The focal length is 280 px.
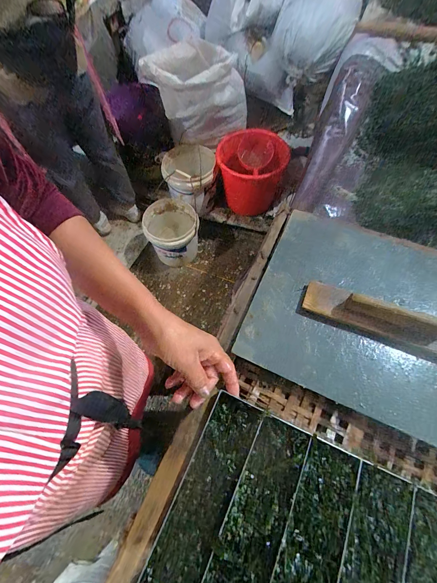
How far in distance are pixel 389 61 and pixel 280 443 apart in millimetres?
1426

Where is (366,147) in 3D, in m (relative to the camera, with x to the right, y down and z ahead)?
(0.424, -0.415, 0.803)

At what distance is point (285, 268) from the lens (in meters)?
0.44

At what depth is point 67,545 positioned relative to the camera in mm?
1084

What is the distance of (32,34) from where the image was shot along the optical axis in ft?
2.81

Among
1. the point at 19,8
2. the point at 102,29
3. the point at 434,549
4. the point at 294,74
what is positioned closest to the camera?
the point at 434,549

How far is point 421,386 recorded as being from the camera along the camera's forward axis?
0.35 metres

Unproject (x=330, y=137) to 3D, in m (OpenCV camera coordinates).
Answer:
(0.318, -0.436, 0.790)

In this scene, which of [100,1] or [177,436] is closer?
[177,436]

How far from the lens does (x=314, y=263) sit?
0.44 meters

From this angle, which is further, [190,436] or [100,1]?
[100,1]

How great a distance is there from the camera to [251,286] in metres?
0.45

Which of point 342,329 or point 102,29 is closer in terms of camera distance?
point 342,329

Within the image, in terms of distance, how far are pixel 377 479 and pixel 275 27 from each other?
1418 mm

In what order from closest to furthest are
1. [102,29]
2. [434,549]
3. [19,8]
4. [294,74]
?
[434,549], [19,8], [294,74], [102,29]

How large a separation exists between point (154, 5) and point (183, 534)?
2071 millimetres

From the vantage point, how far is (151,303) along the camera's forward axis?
0.33 metres

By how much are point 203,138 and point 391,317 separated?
1.32 m

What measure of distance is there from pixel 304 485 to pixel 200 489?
12.1cm

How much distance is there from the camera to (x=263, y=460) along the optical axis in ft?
1.10

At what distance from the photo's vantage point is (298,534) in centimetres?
30.5

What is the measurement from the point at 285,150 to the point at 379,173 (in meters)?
0.76

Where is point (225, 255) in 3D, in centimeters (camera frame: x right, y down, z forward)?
(4.0, -20.1, 157.0)
